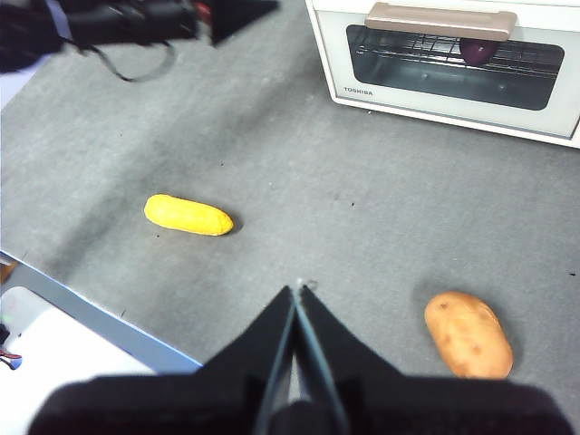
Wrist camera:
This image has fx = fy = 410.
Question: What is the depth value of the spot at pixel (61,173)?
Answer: 68.8 cm

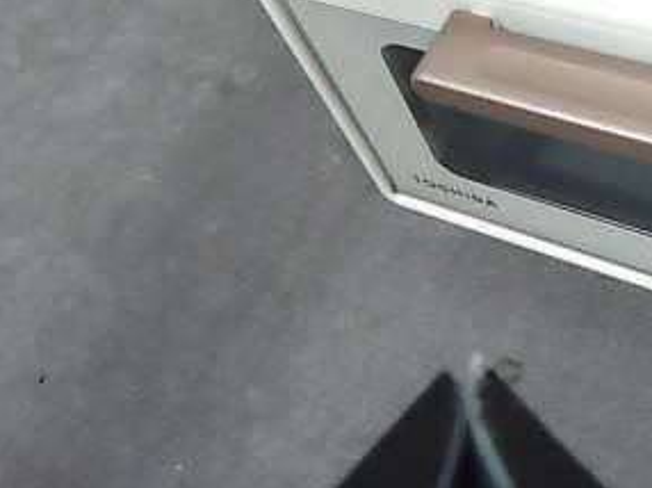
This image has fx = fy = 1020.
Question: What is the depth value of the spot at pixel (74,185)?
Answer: 56.2 cm

